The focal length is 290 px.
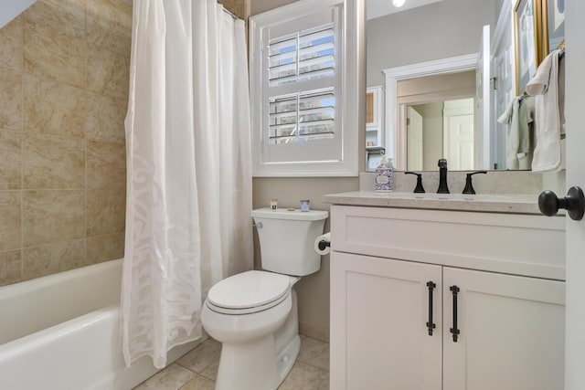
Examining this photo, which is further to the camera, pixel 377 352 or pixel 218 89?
pixel 218 89

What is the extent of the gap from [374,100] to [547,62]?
2.88 feet

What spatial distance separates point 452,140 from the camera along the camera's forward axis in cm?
145

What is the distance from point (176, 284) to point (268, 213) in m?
0.61

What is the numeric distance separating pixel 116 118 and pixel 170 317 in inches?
49.4

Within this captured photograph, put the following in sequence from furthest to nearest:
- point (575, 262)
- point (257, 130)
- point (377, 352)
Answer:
point (257, 130), point (377, 352), point (575, 262)

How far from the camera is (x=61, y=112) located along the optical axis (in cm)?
155

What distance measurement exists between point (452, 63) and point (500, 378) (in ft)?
4.52

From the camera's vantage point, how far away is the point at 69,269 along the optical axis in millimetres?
1601

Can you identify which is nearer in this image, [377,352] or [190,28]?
[377,352]

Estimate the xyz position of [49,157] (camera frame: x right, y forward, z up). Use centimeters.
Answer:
(-128, 151, 20)

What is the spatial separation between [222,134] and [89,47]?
90cm

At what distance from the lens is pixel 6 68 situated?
53.1 inches

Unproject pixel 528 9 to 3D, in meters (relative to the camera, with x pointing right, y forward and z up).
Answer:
(0.92, 1.12, 0.72)

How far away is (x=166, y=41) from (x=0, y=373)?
145cm

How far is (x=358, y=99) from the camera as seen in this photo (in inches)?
65.4

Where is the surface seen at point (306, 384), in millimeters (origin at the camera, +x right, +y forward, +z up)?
(71, 1428, -943)

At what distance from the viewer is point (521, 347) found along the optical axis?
0.86 m

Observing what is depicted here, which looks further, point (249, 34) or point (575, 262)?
point (249, 34)

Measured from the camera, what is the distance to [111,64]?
1.77 m

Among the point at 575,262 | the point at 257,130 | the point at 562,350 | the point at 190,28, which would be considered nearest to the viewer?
the point at 575,262

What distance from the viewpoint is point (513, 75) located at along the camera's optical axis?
1.26 meters

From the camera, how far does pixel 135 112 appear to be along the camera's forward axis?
4.26 ft
